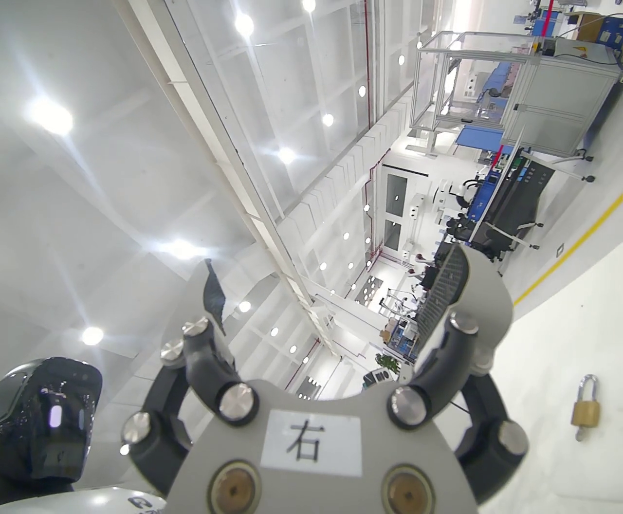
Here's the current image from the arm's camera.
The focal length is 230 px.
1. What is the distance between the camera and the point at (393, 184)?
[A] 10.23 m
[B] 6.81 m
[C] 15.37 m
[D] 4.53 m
[B]
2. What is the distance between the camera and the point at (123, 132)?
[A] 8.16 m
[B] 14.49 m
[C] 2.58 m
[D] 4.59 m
[C]
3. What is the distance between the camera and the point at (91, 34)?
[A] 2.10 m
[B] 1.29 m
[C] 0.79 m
[A]
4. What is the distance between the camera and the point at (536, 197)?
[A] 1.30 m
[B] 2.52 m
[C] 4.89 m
[B]
